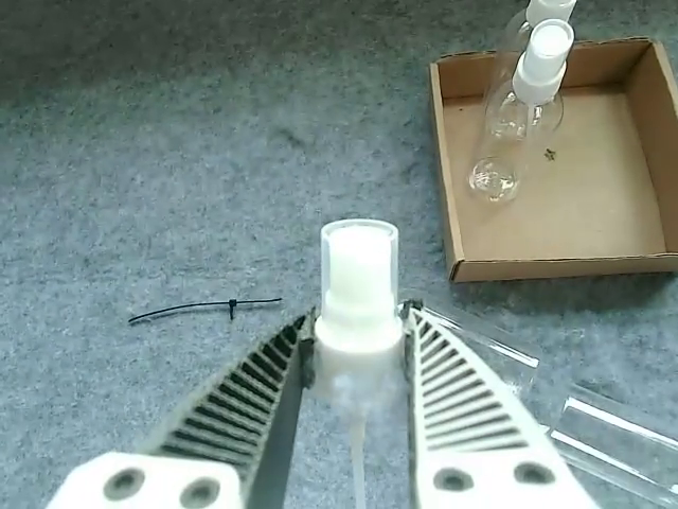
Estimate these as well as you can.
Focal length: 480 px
The depth of point (649, 208) is 323 mm.
Of point (162, 360) and point (259, 378), the shallower in depth is point (259, 378).
Relative to the camera, point (182, 42) sits at a depth of 420 mm.
